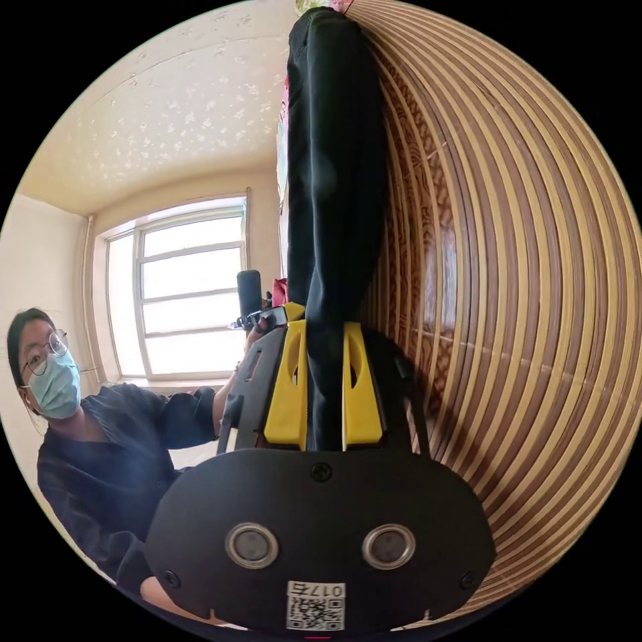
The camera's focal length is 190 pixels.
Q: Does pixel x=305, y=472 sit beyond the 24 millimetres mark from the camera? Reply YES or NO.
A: YES
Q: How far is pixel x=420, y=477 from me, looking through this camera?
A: 41 millimetres
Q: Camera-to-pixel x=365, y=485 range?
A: 41 millimetres
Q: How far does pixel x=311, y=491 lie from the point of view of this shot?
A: 40 millimetres
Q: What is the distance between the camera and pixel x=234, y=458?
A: 46 millimetres
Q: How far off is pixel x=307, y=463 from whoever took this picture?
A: 46 millimetres
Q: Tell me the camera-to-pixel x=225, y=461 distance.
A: 45 millimetres
